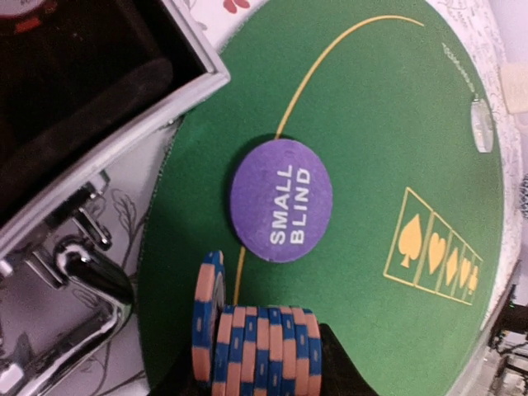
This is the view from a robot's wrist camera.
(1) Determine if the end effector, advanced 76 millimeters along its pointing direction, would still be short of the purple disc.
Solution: no
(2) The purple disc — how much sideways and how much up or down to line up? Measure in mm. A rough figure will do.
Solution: right by 7 millimeters, up by 43 millimeters
